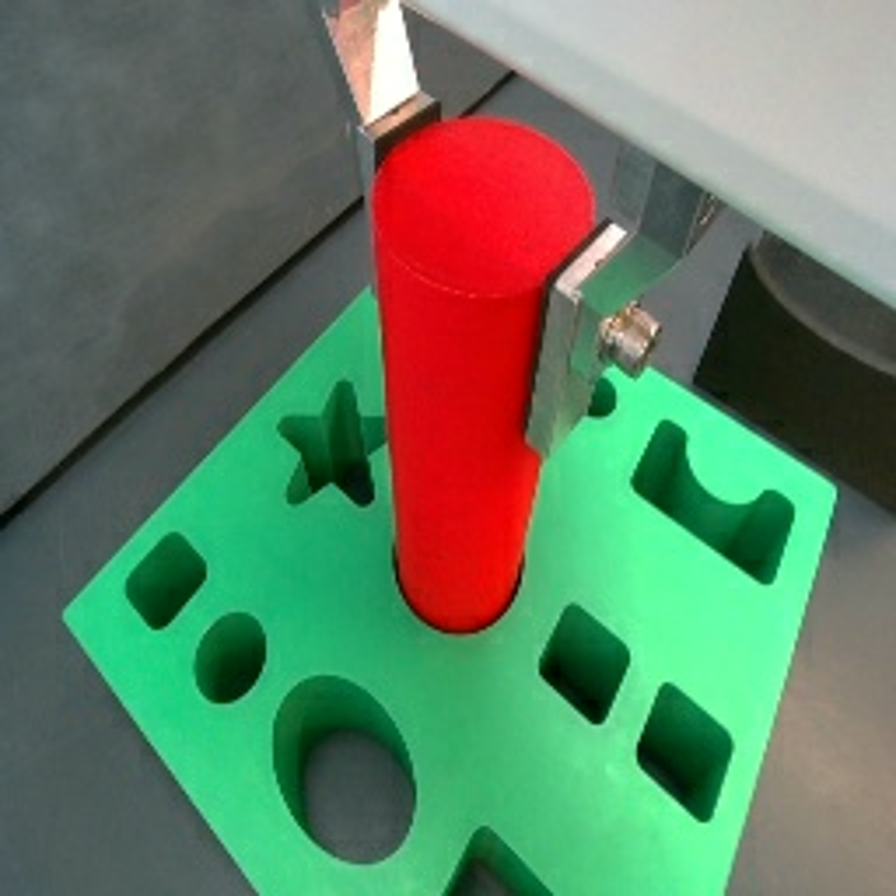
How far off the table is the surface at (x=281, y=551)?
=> Around 2.0 inches.
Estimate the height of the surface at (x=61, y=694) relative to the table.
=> Around 0.0 inches.
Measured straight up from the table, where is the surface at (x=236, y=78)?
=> Around 3.2 inches.
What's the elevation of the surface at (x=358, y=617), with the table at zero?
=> Around 2.0 inches.
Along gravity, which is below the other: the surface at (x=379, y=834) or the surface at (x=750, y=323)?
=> The surface at (x=379, y=834).
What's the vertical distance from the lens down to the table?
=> Around 9.7 inches.
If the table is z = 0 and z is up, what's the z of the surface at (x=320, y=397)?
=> Around 1.9 inches.
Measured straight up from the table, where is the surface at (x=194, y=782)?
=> Around 2.0 inches.
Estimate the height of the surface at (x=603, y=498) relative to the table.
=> Around 2.0 inches.
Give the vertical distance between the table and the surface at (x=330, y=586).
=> Around 2.0 inches.
